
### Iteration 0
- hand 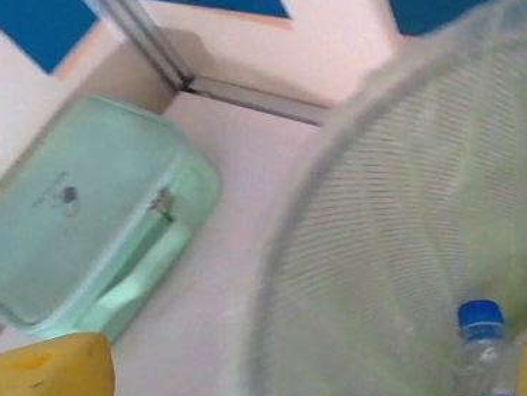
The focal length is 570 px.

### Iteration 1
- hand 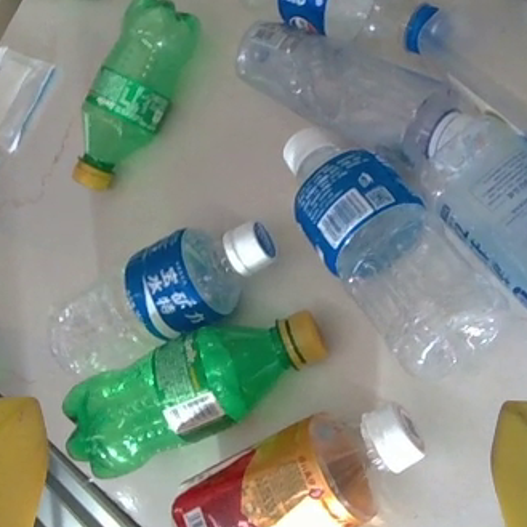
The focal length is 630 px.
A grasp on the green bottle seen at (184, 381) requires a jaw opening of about 0.06 m.
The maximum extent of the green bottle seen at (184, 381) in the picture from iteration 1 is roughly 0.16 m.
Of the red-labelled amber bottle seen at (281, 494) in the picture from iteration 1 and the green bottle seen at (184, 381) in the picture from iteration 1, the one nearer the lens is the red-labelled amber bottle.
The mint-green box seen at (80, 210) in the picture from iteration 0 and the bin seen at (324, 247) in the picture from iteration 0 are 0.42 m apart.
